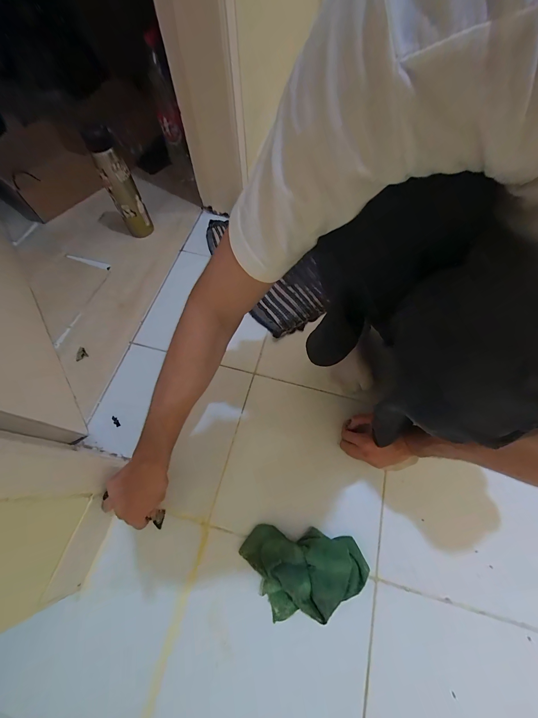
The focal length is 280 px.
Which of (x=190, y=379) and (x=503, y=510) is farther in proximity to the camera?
(x=503, y=510)

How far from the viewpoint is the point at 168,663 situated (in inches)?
17.34

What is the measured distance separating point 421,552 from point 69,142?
144.8cm

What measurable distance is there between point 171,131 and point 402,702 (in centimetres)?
126.7

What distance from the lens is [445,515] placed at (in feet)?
1.629

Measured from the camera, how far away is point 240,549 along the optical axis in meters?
0.465

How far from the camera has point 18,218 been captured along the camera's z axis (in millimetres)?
826

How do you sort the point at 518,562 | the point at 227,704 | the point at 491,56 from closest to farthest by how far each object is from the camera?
the point at 491,56
the point at 227,704
the point at 518,562

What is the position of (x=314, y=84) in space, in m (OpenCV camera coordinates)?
(0.026, -0.156, 0.158)

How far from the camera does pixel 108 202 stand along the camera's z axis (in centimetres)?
81.6

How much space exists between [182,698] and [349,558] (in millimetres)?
326

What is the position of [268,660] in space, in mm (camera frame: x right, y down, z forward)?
(-1, 488, 450)

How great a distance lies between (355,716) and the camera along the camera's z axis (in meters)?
0.397

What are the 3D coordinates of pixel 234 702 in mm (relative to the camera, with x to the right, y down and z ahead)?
(-53, 519, 419)

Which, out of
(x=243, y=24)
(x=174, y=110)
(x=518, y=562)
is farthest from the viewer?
(x=174, y=110)

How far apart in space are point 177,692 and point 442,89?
2.398 feet

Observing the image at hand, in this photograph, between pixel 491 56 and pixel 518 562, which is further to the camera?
pixel 518 562

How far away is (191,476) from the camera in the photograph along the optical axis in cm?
62.2

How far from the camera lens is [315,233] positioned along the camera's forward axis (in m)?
0.218

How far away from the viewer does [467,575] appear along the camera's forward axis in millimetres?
457

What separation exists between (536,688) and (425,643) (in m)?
0.149

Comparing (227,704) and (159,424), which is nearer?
(159,424)

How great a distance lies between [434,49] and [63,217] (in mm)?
988
